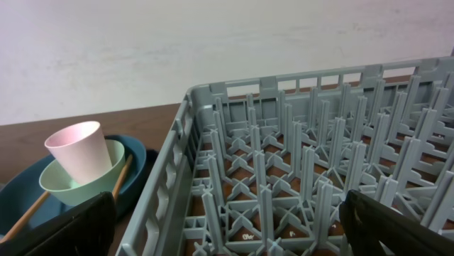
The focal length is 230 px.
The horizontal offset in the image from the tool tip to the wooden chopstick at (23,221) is 0.233 m left.
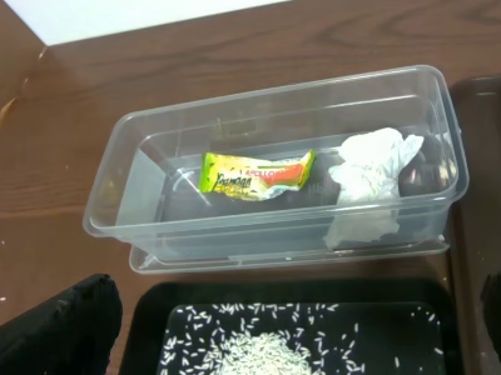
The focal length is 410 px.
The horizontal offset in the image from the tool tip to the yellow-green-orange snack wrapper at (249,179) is 0.050 m left.
